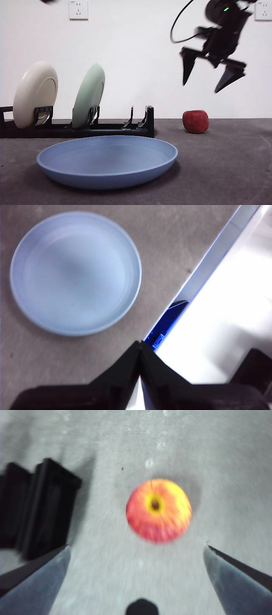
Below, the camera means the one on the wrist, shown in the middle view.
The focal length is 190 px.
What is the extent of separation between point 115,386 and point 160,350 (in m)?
0.260

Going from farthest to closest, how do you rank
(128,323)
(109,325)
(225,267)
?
(225,267) > (128,323) > (109,325)

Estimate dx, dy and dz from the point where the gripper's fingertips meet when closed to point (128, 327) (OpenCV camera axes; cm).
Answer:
(-1.9, 0.2, 19.8)

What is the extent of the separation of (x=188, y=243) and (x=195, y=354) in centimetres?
19.5

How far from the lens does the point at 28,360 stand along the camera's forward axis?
30.3cm

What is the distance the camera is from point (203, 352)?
0.317 m

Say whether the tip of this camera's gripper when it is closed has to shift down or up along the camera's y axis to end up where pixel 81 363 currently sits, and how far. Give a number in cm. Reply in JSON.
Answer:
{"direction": "down", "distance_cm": 6.0}

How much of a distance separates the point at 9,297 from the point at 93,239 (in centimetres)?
16.7

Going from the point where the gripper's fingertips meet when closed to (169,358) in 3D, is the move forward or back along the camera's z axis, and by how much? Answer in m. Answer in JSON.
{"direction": "forward", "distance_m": 0.191}

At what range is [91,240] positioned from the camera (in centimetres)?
33.4

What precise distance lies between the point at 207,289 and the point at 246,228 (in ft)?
0.468

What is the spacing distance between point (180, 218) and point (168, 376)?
0.340 m

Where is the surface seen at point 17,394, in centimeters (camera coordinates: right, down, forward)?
(-18.6, 13.1, 29.5)

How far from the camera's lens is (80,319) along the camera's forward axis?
31.1 cm

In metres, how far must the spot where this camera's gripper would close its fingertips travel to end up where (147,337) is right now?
0.197

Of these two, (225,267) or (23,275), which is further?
(225,267)

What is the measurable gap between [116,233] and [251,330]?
0.280 meters

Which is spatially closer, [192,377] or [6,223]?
[192,377]

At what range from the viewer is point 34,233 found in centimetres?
31.3

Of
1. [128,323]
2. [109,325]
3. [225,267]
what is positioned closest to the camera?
[109,325]

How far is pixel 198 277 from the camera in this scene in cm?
33.9

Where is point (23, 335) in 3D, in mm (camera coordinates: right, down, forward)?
(-184, 44, 308)

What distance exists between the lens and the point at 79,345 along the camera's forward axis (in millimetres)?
312

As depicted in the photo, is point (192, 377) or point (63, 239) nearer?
point (192, 377)

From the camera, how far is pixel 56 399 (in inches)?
2.08

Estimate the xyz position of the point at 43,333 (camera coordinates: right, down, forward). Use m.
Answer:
(-0.153, 0.041, 0.310)

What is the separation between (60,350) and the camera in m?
0.309
